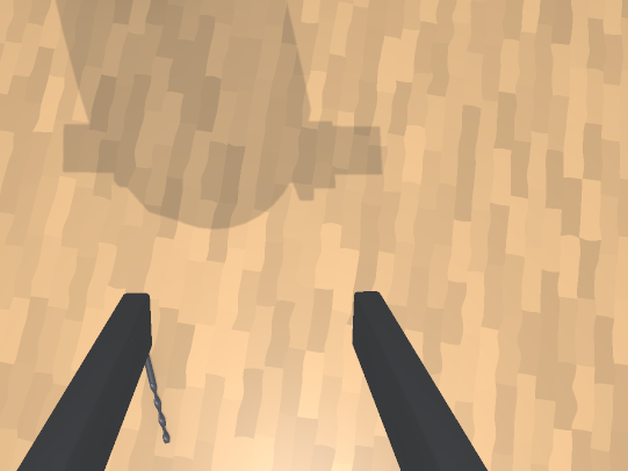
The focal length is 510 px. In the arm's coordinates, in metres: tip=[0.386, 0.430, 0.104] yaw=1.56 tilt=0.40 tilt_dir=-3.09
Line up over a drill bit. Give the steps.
Drill bit: at (157, 399)
Going straight down, the gripper lands at: (258, 305)
Offset right in the image ≈ -0.047 m
Offset up in the image ≈ -0.043 m
Image right, in the arm's axes = (cos(yaw), sin(yaw)) = (cos(1.56), sin(1.56)) = (0.011, 1.000)
Image up, in the arm's axes = (-sin(yaw), cos(yaw)) = (-1.000, 0.011)
Move = offset right × image right + offset up × image up = -0.047 × (0.011, 1.000) + (-0.043) × (-1.000, 0.011) = (0.042, -0.047) m
Target = tip + move = (0.386, 0.430) + (0.042, -0.047) = (0.428, 0.383) m
Length of the move = √(0.042² + (-0.047)²) = 0.063 m
Lined up before moving (within 0.02 m)? 0.063 ≥ 0.02, so no
